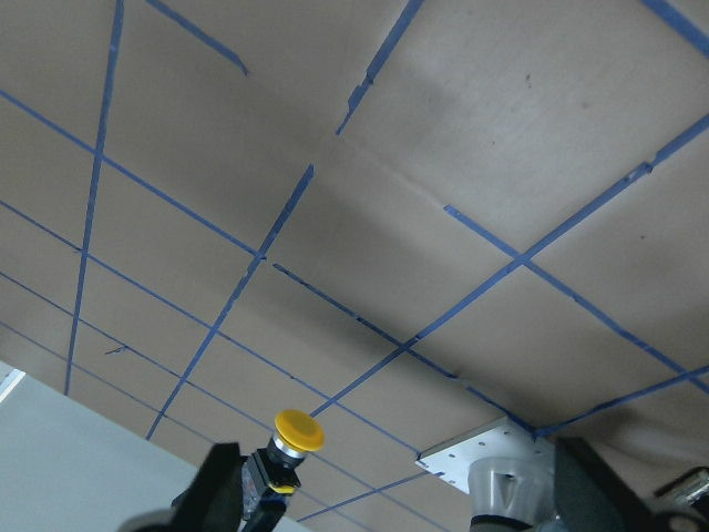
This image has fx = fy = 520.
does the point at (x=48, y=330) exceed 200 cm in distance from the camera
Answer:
Nope.
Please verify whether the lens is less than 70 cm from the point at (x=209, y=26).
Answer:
Yep.
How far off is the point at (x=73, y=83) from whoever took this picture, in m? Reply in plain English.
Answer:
Looking through the camera, the point at (x=73, y=83) is about 0.587 m away.
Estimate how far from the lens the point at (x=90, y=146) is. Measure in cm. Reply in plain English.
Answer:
The point at (x=90, y=146) appears at a camera distance of 65.1 cm.
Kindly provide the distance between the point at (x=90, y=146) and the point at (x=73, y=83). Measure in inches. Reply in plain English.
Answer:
The distance separating the point at (x=90, y=146) and the point at (x=73, y=83) is roughly 3.5 in.
